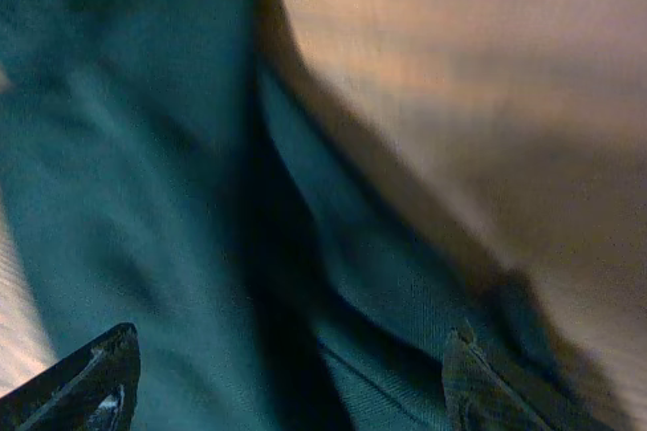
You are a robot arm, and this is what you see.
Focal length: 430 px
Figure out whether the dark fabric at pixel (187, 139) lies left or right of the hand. left
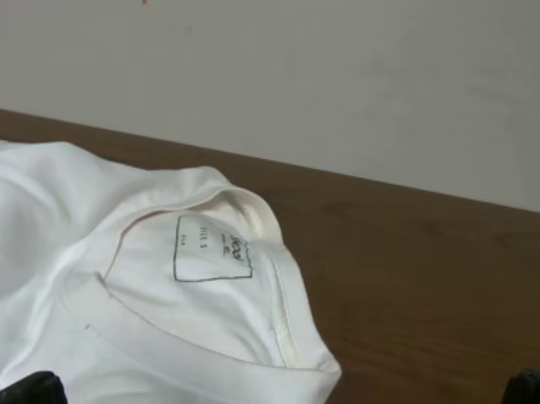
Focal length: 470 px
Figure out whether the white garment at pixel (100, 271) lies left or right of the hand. left
